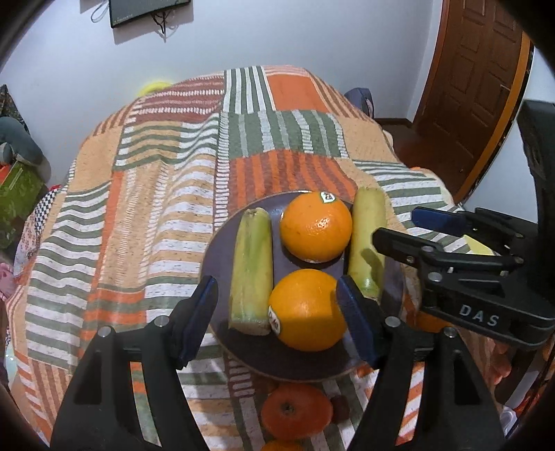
**Question:** Depth-wise, which is further back, the surface at (x=229, y=105) or the dark round plate seen at (x=243, y=350)?
**Answer:** Looks like the surface at (x=229, y=105).

**Question:** The surface at (x=181, y=347) is how far from the camera (millimeters)?
**Answer:** The camera is 62 mm from the surface at (x=181, y=347).

**Question:** the surface at (x=397, y=153) vs the surface at (x=426, y=246), which is further away
**Answer:** That's the surface at (x=397, y=153).

**Question:** Distance of the surface at (x=170, y=167) from camera < 500 mm? Reply YES or NO.
**Answer:** YES

